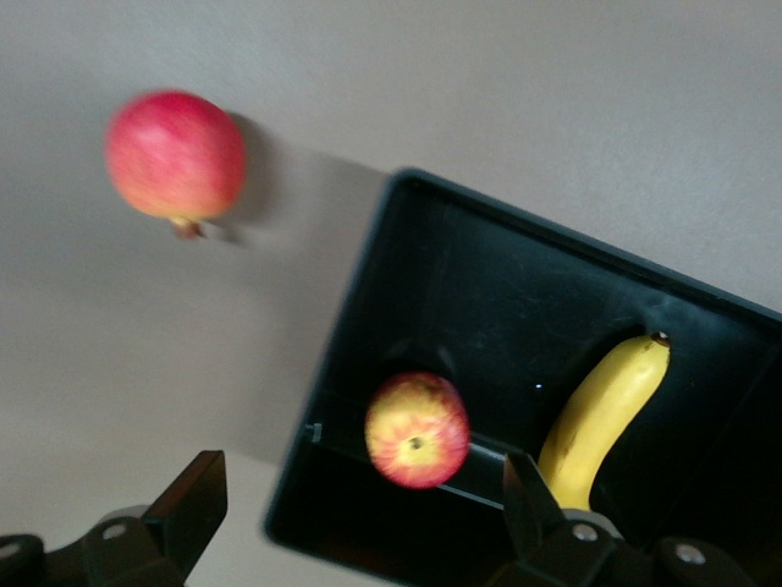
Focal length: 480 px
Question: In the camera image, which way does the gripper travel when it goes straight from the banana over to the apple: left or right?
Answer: left

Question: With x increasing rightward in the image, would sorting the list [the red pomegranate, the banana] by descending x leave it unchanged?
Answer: no

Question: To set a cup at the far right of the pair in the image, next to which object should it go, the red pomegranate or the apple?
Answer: the apple

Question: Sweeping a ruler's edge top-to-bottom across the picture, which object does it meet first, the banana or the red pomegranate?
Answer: the red pomegranate

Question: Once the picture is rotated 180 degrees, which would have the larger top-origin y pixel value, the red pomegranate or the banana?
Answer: the red pomegranate

